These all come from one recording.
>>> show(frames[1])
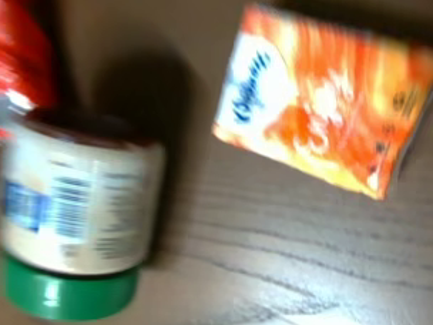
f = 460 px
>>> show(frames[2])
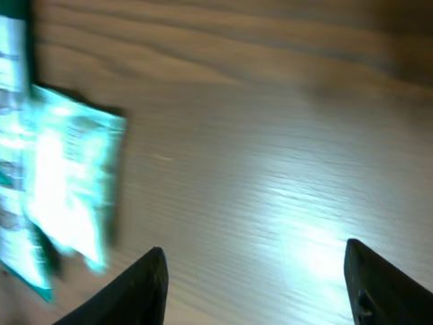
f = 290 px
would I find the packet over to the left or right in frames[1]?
Right
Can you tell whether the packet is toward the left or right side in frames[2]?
Left
